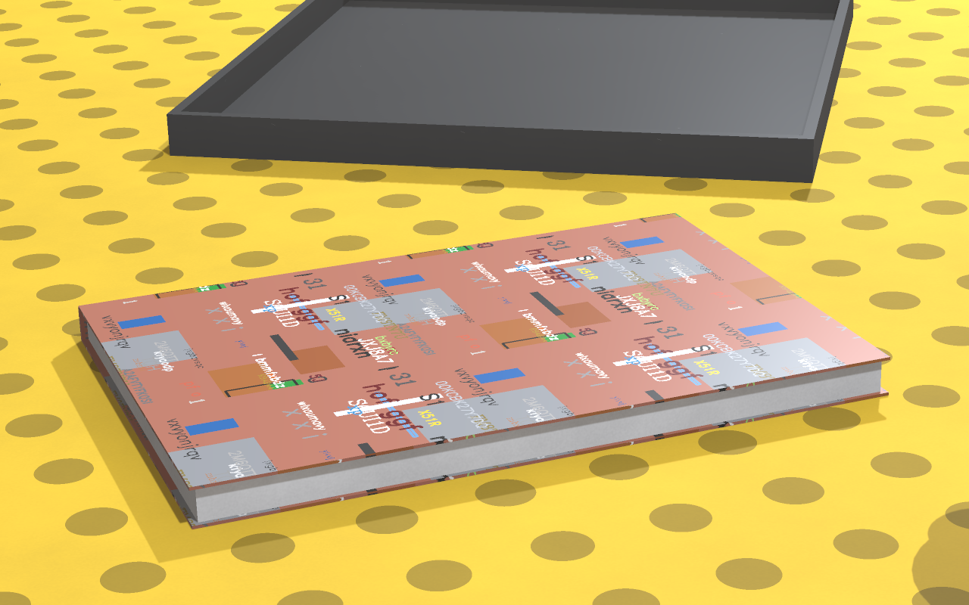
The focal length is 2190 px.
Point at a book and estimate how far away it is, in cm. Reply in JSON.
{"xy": [461, 364], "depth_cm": 66.2}
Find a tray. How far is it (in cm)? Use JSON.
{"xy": [532, 84], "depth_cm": 98.6}
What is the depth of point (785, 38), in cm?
104.9
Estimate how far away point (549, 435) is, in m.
0.625
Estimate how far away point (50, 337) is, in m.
0.724
